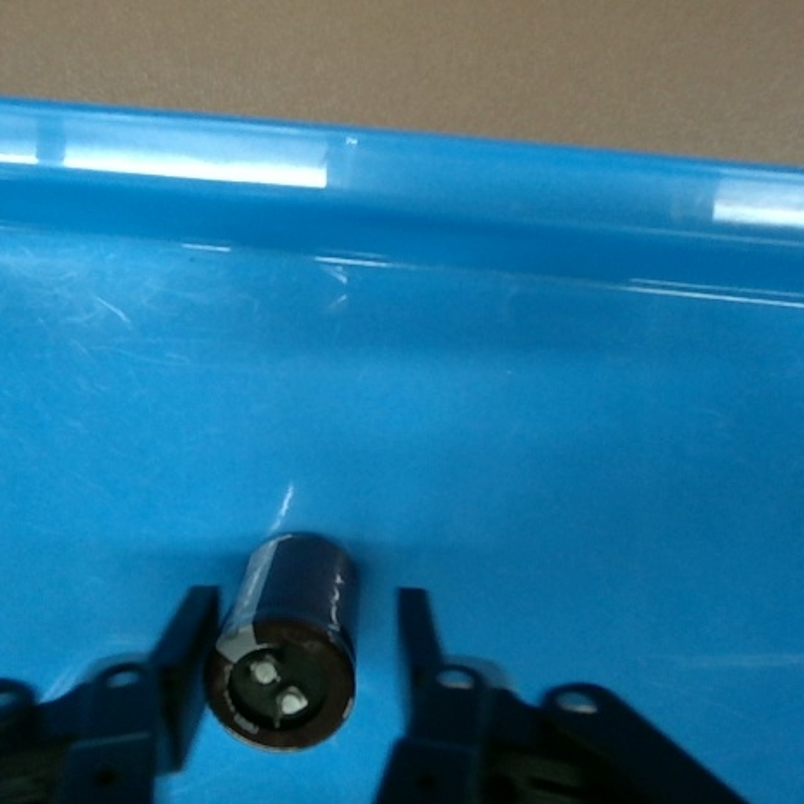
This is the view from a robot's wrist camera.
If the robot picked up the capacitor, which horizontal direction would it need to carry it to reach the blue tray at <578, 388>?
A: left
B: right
B: right
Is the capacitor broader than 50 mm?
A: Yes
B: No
B: No
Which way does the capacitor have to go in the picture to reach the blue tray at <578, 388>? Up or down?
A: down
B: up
B: up
